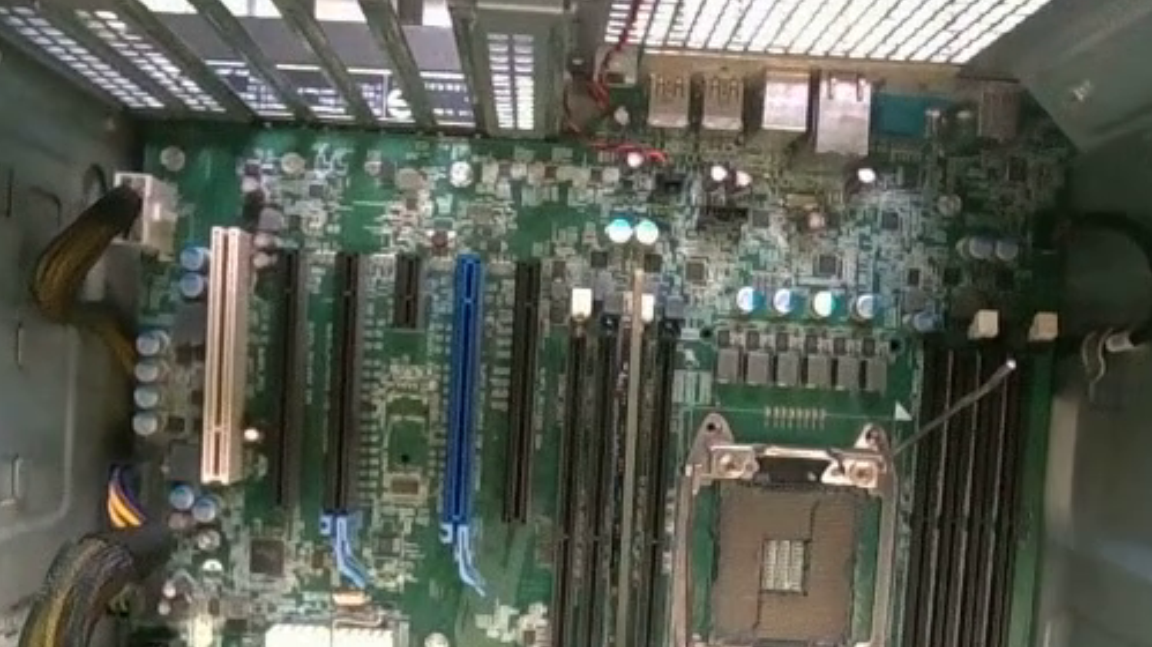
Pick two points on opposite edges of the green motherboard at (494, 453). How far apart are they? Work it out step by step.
Actual span ≈ 31.7 cm
Edges: (137, 457), (1042, 447)
Span in pixels = √((1042 - 137)² + (457 - 447)²) = 905 px
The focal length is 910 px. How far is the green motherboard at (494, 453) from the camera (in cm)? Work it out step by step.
Depth = focal length × actual span / span in pixels = 910 × 31.7 / 905 = 31.9 cm
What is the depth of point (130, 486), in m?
0.286
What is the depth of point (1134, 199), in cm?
27.8
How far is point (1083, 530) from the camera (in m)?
0.302
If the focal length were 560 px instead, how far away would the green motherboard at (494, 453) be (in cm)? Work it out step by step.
Depth = focal length × actual span / span in pixels = 560 × 31.7 / 905 = 19.6 cm
